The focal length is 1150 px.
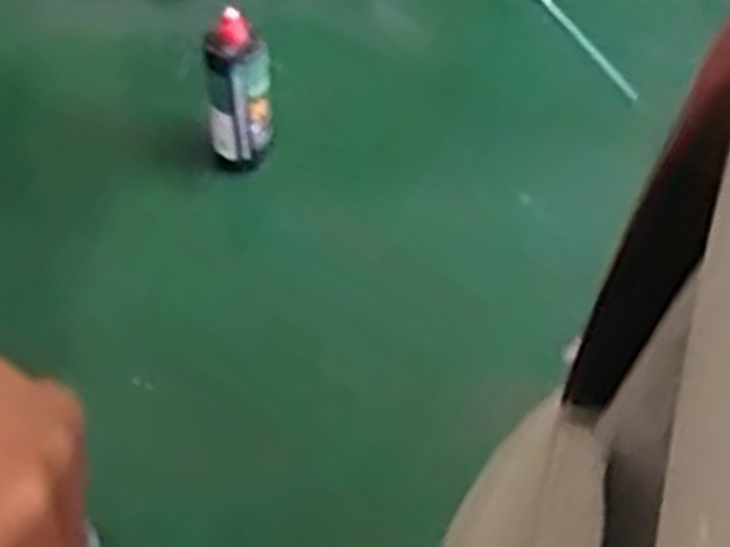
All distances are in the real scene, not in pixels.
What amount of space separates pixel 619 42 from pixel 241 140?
0.63 m

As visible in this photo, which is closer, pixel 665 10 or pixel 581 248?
pixel 581 248

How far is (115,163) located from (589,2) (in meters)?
0.79

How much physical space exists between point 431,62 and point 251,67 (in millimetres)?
407

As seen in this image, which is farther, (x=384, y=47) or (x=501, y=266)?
(x=384, y=47)

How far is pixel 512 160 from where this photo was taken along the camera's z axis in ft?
5.42

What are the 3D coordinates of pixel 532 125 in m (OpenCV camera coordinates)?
(0.242, -0.213, 1.687)

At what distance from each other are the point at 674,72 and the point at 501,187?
326 mm

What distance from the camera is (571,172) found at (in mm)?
1624

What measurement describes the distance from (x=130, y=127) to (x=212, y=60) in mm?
450

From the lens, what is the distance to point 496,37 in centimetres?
181.5

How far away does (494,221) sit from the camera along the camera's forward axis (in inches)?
64.03

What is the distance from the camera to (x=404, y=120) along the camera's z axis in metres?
1.76

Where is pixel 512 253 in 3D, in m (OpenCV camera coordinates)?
(0.202, -0.027, 1.593)

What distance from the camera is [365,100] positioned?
1798mm

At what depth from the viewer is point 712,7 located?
1.79 meters

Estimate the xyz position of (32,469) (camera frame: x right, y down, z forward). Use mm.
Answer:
(-88, 52, 300)

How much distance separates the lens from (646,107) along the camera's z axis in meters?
1.69

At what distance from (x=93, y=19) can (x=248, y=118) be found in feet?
1.65

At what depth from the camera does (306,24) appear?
182.6cm
